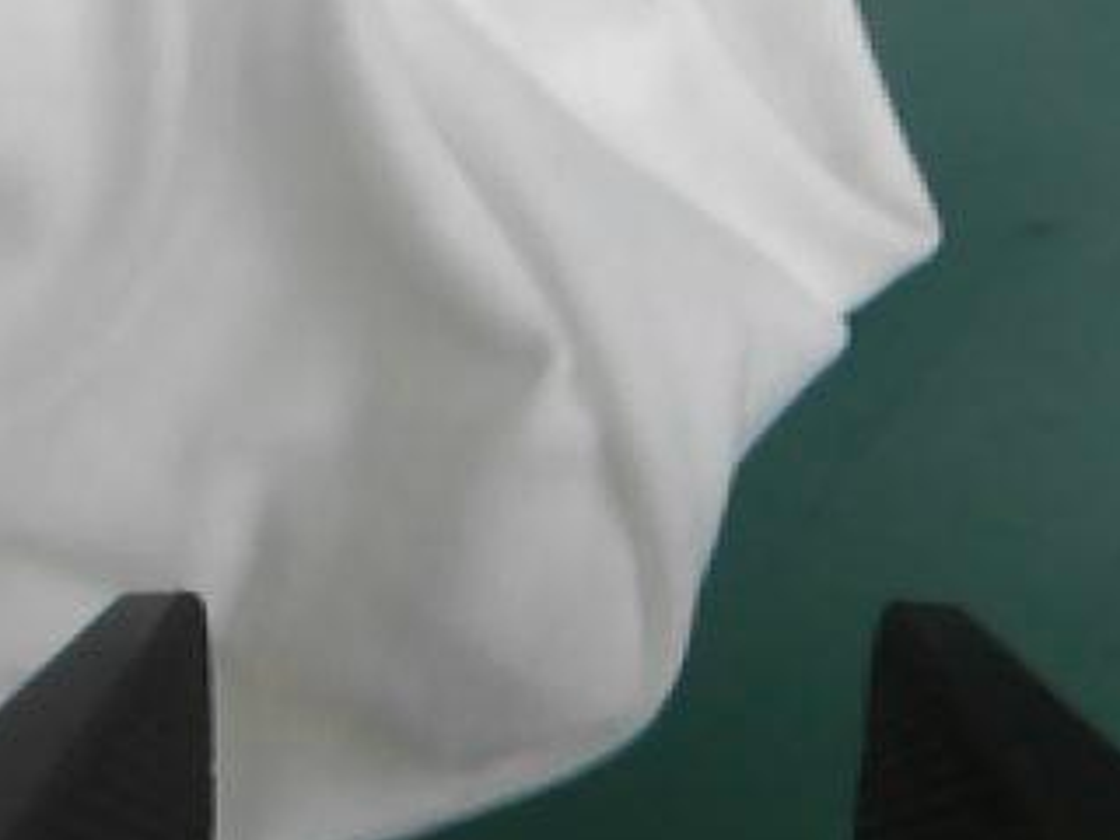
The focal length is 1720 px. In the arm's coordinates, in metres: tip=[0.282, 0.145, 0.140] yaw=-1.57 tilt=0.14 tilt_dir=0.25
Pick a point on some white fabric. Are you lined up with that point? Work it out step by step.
White fabric: pixel (113, 54)
Spot straight below the gripper: (550, 470)
Offset right in the picture ≈ -0.045 m
Offset up in the picture ≈ 0.040 m
Picture right, in the arm's axes = (cos(yaw), sin(yaw)) = (cos(-1.57), sin(-1.57)) = (0.001, -1.000)
Picture up, in the arm's axes = (-sin(yaw), cos(yaw)) = (1.000, 0.001)
Move = offset right · picture right + offset up · picture up = -0.045 · (0.001, -1.000) + 0.040 · (1.000, 0.001) = (0.040, 0.045) m
New position = tip + move = (0.282, 0.145) + (0.040, 0.045) = (0.322, 0.190) m
Length of the move = √(0.040² + 0.045²) = 0.060 m
Lined up (within 0.02 m)? 0.060 ≥ 0.02, so no
